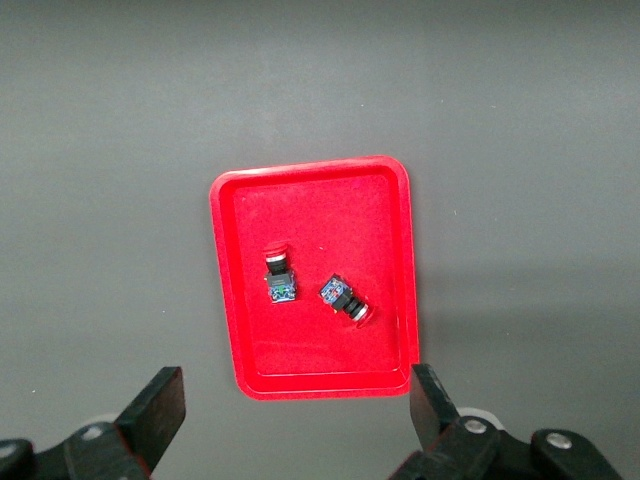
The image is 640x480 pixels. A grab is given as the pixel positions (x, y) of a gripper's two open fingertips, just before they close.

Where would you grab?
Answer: [[318, 282], [370, 313]]

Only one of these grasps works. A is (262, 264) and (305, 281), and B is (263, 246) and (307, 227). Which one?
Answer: A

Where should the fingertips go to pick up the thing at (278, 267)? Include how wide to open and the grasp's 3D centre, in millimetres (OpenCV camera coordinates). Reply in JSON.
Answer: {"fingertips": [[261, 276], [300, 268]], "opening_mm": 58, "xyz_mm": [-60, 40, 549]}

